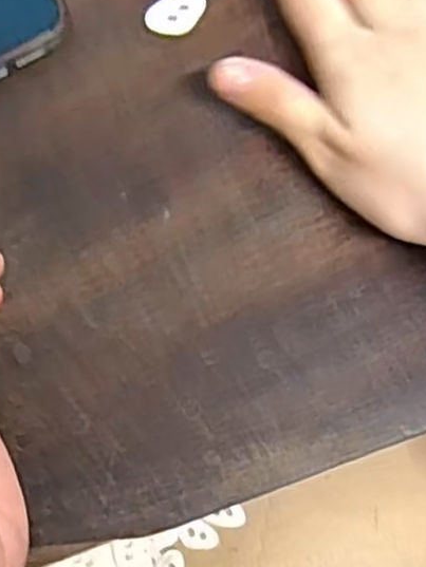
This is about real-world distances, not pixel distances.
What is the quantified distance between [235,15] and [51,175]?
0.10 metres

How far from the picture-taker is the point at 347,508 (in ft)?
1.50

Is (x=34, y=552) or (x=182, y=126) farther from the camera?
(x=182, y=126)

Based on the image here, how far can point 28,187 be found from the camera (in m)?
0.32

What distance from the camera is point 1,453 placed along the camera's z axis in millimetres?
279

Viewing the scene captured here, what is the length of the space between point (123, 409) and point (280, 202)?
0.341ft

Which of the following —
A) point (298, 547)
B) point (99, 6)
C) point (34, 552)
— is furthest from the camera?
point (298, 547)

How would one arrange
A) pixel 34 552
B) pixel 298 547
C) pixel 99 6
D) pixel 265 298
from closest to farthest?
1. pixel 34 552
2. pixel 265 298
3. pixel 99 6
4. pixel 298 547

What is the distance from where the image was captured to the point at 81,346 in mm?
303

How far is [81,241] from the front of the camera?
0.32 metres

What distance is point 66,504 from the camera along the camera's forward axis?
0.28m

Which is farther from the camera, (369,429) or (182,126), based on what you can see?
(182,126)

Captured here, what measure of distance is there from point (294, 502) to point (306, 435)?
18.0 centimetres

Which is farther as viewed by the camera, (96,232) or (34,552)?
(96,232)

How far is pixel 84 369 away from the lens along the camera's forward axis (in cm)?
30.0

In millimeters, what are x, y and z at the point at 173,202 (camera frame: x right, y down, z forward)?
(-16, -32, 321)

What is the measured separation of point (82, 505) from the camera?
0.28 m

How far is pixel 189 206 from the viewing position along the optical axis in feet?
1.05

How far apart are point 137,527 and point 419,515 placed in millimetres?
236

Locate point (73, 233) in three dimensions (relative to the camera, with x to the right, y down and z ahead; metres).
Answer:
(-0.056, -0.020, 0.317)

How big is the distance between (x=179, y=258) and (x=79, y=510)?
0.345 ft

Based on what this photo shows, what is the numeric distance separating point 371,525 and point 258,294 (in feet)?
0.71

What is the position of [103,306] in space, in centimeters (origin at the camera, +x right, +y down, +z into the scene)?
(-4.3, 0.9, 30.7)
